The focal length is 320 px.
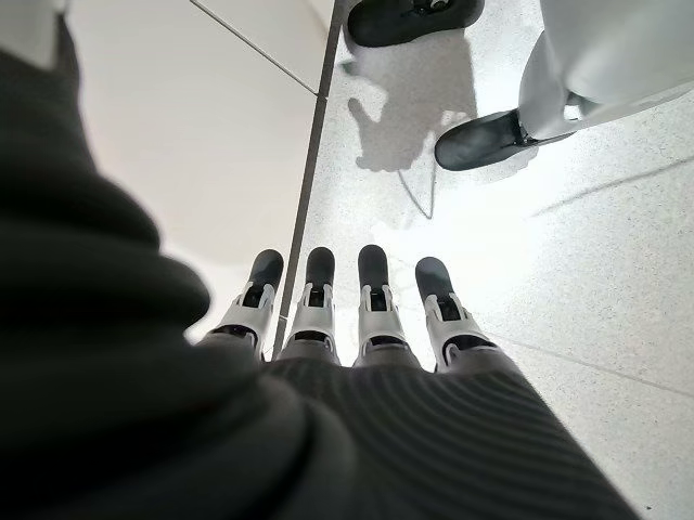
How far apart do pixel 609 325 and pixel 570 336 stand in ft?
0.161

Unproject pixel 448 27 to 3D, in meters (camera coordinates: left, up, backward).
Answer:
(-0.167, 0.305, -0.421)

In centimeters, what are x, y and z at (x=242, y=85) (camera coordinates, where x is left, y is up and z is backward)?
(7.0, 16.0, -29.3)

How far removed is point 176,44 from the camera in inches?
8.77

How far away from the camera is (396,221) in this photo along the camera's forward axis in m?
0.490

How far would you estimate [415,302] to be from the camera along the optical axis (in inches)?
19.87

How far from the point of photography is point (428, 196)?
472 millimetres

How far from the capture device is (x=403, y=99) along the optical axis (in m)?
0.454

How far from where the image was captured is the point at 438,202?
469 millimetres

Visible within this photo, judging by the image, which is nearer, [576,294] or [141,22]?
[141,22]

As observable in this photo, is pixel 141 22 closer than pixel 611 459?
Yes

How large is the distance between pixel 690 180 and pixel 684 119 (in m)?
0.074

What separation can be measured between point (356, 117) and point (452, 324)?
1.461 ft

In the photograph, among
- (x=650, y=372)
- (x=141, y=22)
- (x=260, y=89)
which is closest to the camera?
(x=141, y=22)

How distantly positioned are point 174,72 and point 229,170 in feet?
0.312

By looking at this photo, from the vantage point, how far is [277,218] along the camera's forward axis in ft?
1.382

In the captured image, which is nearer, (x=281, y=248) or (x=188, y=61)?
(x=188, y=61)

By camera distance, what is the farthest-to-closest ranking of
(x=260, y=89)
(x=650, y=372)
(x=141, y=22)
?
1. (x=650, y=372)
2. (x=260, y=89)
3. (x=141, y=22)

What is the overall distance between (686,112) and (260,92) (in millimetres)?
504

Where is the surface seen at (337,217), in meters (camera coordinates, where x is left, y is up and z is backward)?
(-0.028, 0.071, -0.510)

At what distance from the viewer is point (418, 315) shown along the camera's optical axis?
0.507 meters

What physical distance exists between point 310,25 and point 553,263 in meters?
0.439

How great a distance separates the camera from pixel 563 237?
1.443ft
